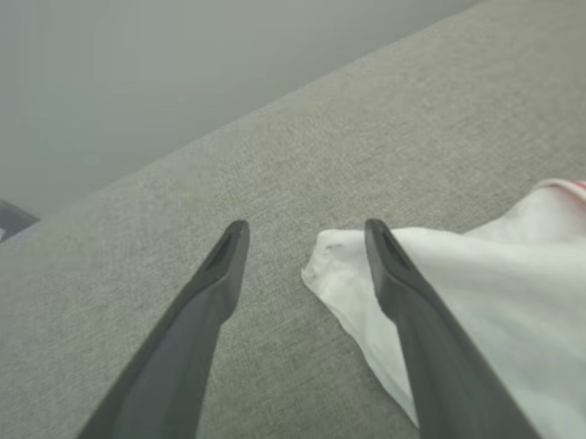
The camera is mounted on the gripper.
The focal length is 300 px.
Can you tell how far the point at (x=555, y=14) is from the camera? [inches]
Answer:
Around 8.0 inches.
Can you tell how far the point at (x=356, y=143) is from the camera? [inches]
Answer:
Around 6.8 inches.
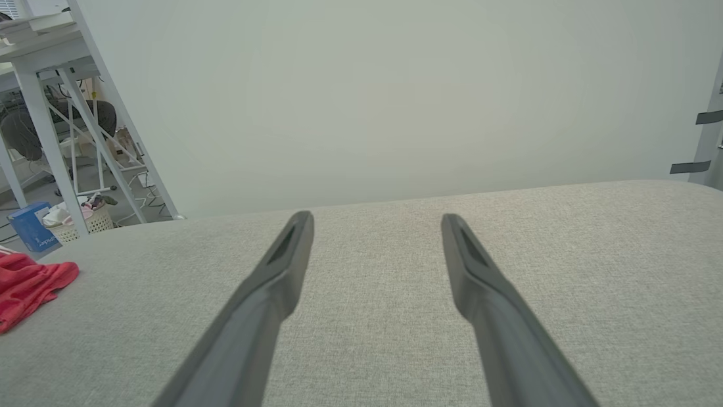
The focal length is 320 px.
Can you tell how far the point at (x=707, y=63) is from the camera? [inches]
Answer:
Around 18.6 inches.
Can you tell how far the point at (x=273, y=393) is from the camera? [inches]
Answer:
Around 9.4 inches.
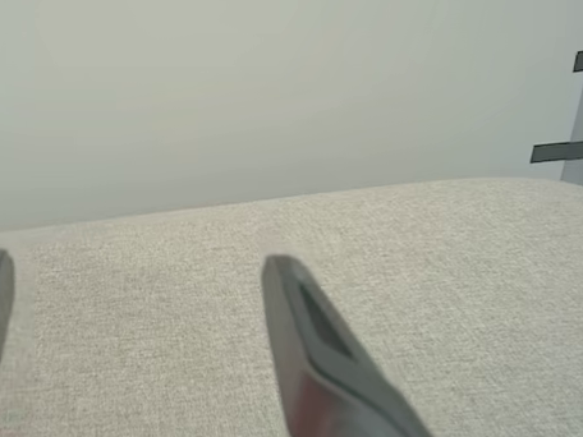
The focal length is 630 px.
Can you tell how far the point at (x=219, y=157) is from the camera? [inches]
Answer:
Around 25.0 inches.
Can you tell how far the point at (x=150, y=65) is from the camera? [inches]
Answer:
Around 22.6 inches.
